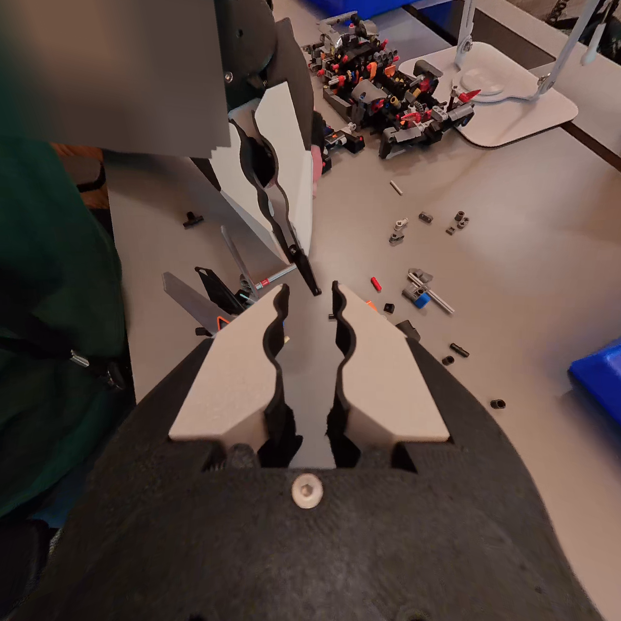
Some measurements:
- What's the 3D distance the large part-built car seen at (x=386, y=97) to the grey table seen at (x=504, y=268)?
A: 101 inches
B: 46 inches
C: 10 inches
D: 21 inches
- C
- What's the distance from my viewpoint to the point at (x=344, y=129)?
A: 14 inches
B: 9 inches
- A
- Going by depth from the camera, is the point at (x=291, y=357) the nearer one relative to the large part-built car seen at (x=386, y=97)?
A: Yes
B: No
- A
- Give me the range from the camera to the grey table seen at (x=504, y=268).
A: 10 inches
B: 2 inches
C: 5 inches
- A
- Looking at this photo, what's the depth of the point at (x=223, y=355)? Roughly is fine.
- 3 inches.
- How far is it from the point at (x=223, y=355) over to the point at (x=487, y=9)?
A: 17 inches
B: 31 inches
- B
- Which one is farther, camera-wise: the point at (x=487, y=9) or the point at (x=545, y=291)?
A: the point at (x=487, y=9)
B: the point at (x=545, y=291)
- A
